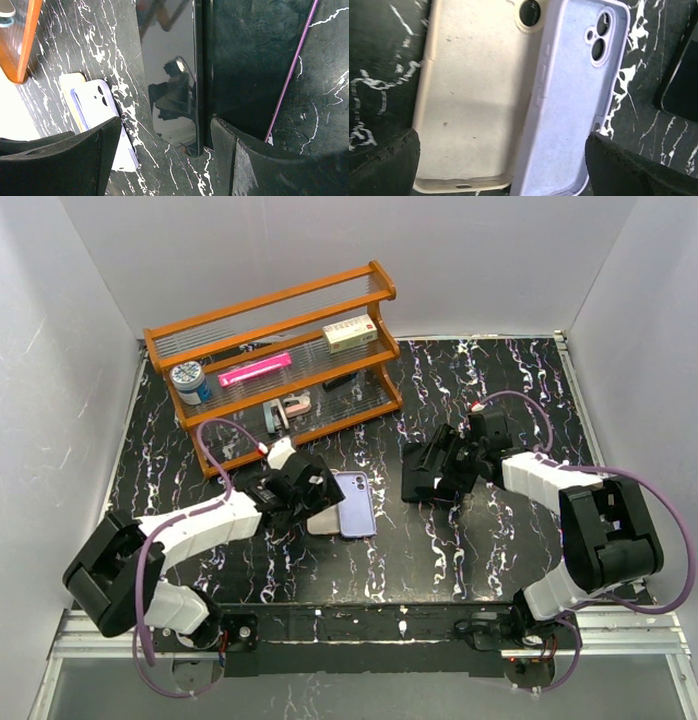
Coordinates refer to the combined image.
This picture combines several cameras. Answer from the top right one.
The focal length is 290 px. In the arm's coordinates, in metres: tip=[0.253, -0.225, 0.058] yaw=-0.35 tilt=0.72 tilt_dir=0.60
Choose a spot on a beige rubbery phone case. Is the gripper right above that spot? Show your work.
Beige rubbery phone case: at (481, 73)
Where the gripper would land: (473, 114)
Gap right in the picture ~ 0.006 m
Gap up in the picture ~ 0.025 m
Picture right, in the arm's axes = (cos(yaw), sin(yaw)) = (cos(-0.35), sin(-0.35)) = (0.939, -0.343)
Picture up, in the arm's axes = (-sin(yaw), cos(yaw)) = (0.343, 0.939)
Move = gap right * picture right + gap up * picture up = 0.006 * (0.939, -0.343) + 0.025 * (0.343, 0.939) = (0.014, 0.021) m
Goal = tip + move = (0.253, -0.225) + (0.014, 0.021) = (0.267, -0.204) m
Distance to move = sqrt(0.014**2 + 0.021**2) = 0.025 m
Lined up (within 0.02 m)? 0.025 >= 0.02, so no
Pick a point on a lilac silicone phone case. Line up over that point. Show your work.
Lilac silicone phone case: at (569, 100)
Where the gripper would land: (473, 114)
Gap right in the picture ~ 0.069 m
Gap up in the picture ~ 0.002 m
Picture right, in the arm's axes = (cos(yaw), sin(yaw)) = (cos(-0.35), sin(-0.35)) = (0.939, -0.343)
Picture up, in the arm's axes = (-sin(yaw), cos(yaw)) = (0.343, 0.939)
Move = gap right * picture right + gap up * picture up = 0.069 * (0.939, -0.343) + 0.002 * (0.343, 0.939) = (0.065, -0.022) m
Goal = tip + move = (0.253, -0.225) + (0.065, -0.022) = (0.318, -0.247) m
Distance to move = sqrt(0.065**2 + (-0.022)**2) = 0.069 m
Already lined up (within 0.02 m)? 0.069 >= 0.02, so no
